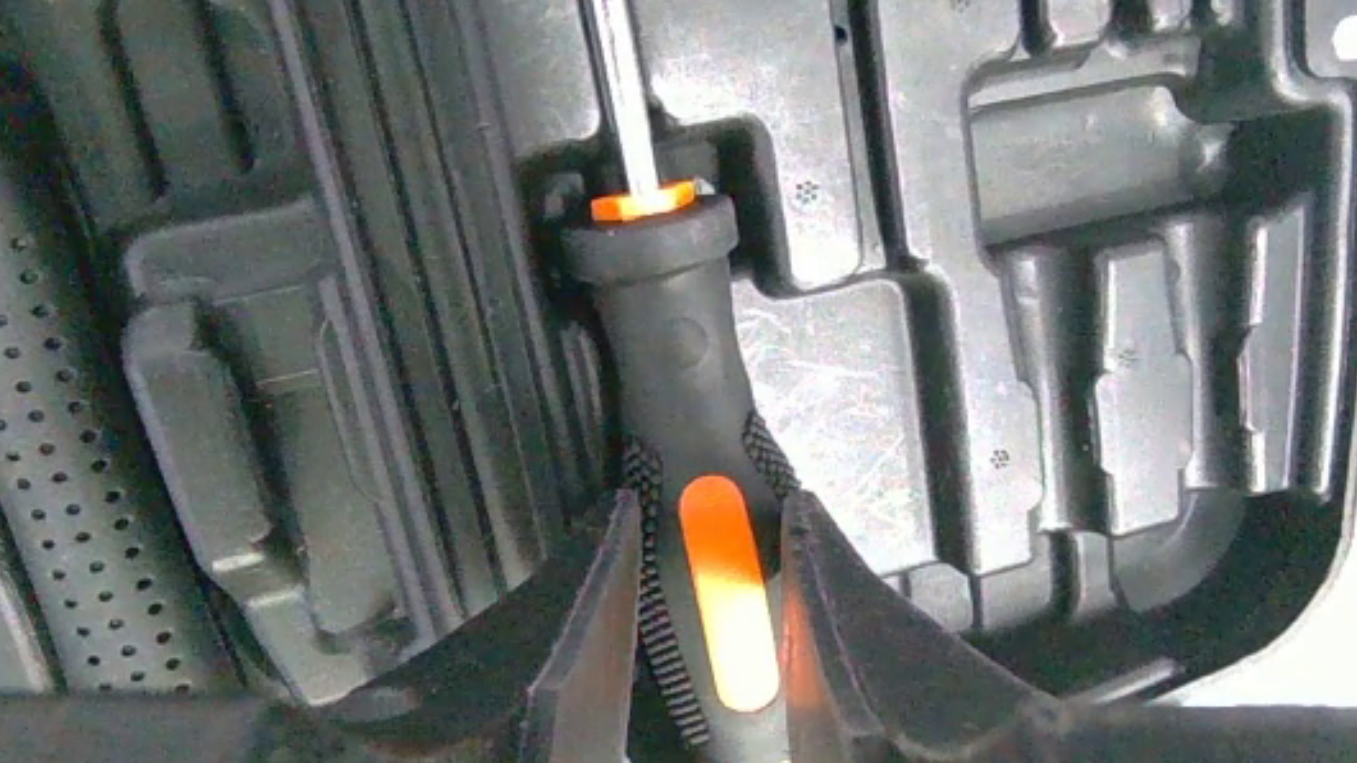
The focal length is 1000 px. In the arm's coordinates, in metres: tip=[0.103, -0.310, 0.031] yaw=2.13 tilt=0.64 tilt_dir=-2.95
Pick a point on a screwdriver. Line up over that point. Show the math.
Screwdriver: pixel (705, 467)
Going straight down, the gripper lands at: (701, 510)
Error right in the image ≈ -0.003 m
Error up in the image ≈ 0.011 m
Image right, in the arm's axes = (cos(yaw), sin(yaw)) = (cos(2.13), sin(2.13)) = (-0.531, 0.848)
Image up, in the arm's axes = (-sin(yaw), cos(yaw)) = (-0.848, -0.531)
Move = error right × image right + error up × image up = -0.003 × (-0.531, 0.848) + 0.011 × (-0.848, -0.531) = (-0.008, -0.008) m
Target = tip + move = (0.103, -0.310) + (-0.008, -0.008) = (0.095, -0.318) m
Length of the move = √((-0.008)² + (-0.008)²) = 0.011 m
Lined up before the move (within 0.02 m)? 0.011 < 0.02, so yes
